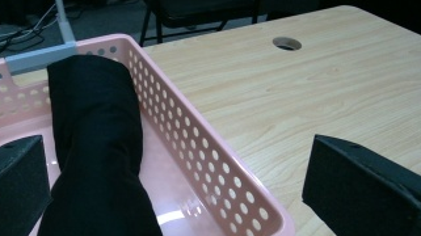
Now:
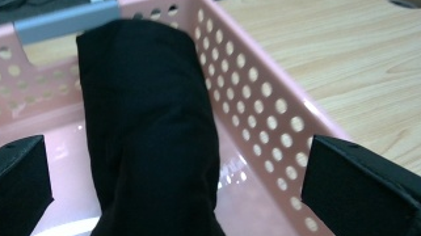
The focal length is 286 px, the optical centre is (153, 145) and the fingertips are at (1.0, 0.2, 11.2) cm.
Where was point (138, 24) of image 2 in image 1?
[88, 57]
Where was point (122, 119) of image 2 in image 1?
[74, 113]
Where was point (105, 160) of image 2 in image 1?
[63, 142]
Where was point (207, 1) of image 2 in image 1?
[134, 44]
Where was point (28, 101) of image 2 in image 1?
[11, 111]
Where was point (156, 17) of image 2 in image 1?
[102, 54]
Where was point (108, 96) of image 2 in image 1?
[66, 101]
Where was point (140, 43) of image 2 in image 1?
[89, 69]
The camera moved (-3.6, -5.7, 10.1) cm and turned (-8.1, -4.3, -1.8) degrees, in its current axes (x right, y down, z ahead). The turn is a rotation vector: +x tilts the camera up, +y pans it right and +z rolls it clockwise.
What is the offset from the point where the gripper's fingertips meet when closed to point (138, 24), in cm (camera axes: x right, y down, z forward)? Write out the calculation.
In image 1: (88, 57)
Lens distortion: small
Without the rotation = (88, 57) rotated by (8.1, 4.3, 1.8) degrees = (111, 10)
Parallax in x = 111 - 138 = -27 px
Pixels from centre = 111 - 153 = -42 px
Depth = (focal length × move right - pixels from centre × move ahead) / parallax = (286 × (-3.6) - (-42) × 10.1) / (-27) = (-1029.6 - (-424.2)) / (-27) = -605.4 / (-27) = 22.4 cm
Right of the camera = (x - centre x) × depth / focal length = (138 - 153) × 22.4 / 286 = -1.2 cm
Down from the camera = (y - centre y) × depth / focal length = (24 - 145) × 22.4 / 286 = -9.5 cm
From the fingertips = (right, down, depth) - fingertips = (-1.2, -9.5, 22.4) - (1.0, 0.2, 11.2) = (-2.2, -9.7, 11.2) cm
Between the fingers? no
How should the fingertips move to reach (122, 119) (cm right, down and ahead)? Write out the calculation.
In image 1: (74, 113)
Lens distortion: small
Without the rotation = (74, 113) rotated by (8.1, 4.3, 1.8) degrees = (97, 70)
Parallax in y = 70 - 119 = -49 px
Pixels from centre = 70 - 145 = -75 px
Depth = (focal length × move down - pixels from centre × move ahead) / parallax = (286 × (-5.7) - (-75) × 10.1) / (-49) = (-1630.2 - (-757.5)) / (-49) = -872.7 / (-49) = 17.8 cm
Right of the camera = (x - centre x) × depth / focal length = (122 - 153) × 17.8 / 286 = -1.9 cm
Down from the camera = (y - centre y) × depth / focal length = (119 - 145) × 17.8 / 286 = -1.6 cm
From the fingertips = (right, down, depth) - fingertips = (-1.9, -1.6, 17.8) - (1.0, 0.2, 11.2) = (-2.9, -1.8, 6.6) cm
Between the fingers? no
